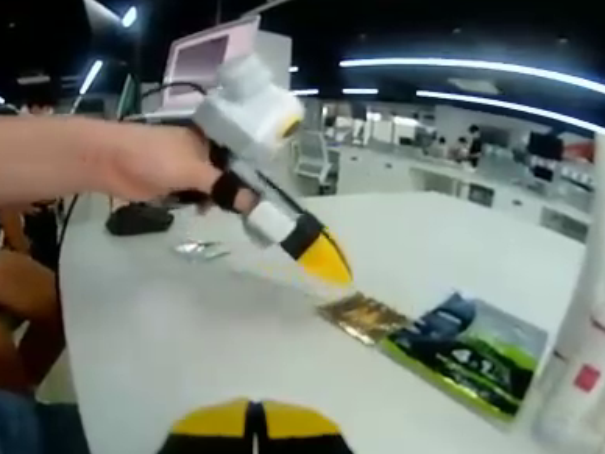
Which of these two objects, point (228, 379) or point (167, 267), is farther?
point (167, 267)

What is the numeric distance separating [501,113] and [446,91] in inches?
36.76

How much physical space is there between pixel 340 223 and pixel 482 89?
5.011 meters

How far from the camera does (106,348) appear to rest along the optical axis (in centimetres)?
18.5

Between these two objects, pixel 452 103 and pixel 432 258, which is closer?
pixel 432 258

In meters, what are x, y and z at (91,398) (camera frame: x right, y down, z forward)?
(-0.119, 0.098, 0.140)

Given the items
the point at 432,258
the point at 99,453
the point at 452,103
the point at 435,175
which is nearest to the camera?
the point at 99,453

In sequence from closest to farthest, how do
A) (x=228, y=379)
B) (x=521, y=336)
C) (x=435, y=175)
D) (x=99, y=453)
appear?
(x=99, y=453) → (x=228, y=379) → (x=521, y=336) → (x=435, y=175)

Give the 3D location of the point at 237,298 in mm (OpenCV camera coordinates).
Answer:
(-56, 63, 279)

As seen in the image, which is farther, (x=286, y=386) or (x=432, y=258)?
(x=432, y=258)

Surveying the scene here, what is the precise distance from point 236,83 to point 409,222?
480mm

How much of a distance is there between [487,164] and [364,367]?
475.8 centimetres

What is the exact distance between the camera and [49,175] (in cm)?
20.0

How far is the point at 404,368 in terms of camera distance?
0.682 feet

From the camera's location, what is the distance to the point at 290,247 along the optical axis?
248 mm

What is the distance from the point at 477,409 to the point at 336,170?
324.9 cm

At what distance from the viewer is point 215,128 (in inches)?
9.13

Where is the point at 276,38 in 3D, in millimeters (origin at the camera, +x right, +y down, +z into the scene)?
(-274, -2773, 4230)

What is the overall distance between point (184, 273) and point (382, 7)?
4183mm

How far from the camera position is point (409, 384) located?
0.193 m

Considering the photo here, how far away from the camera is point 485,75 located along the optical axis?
396.9 centimetres

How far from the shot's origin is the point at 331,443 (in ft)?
0.270

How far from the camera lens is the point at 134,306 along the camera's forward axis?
242 millimetres
